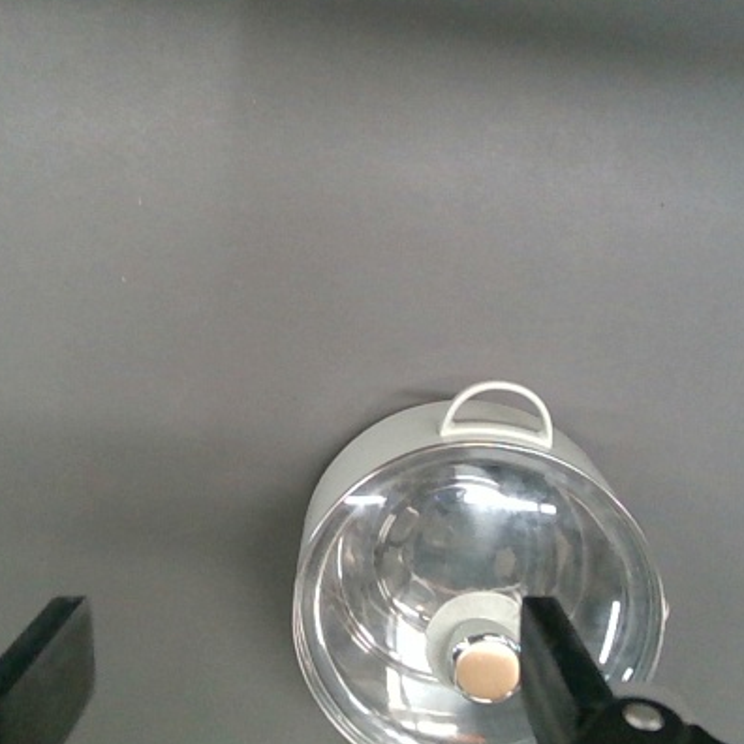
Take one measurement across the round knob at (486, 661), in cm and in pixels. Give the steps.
Actual size ≈ 3.6 cm
Edges: (486, 637), (486, 701)
Apparent size = 701 - 637 = 64 px
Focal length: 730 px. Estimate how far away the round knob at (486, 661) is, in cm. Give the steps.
Distance = focal length · actual size / apparent size = 730 · 3.6 / 64 = 41.1 cm
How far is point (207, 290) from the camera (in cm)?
57.6
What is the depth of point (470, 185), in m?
0.557
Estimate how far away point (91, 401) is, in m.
0.594
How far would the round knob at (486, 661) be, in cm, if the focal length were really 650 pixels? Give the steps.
Distance = focal length · actual size / apparent size = 650 · 3.6 / 64 = 36.6 cm
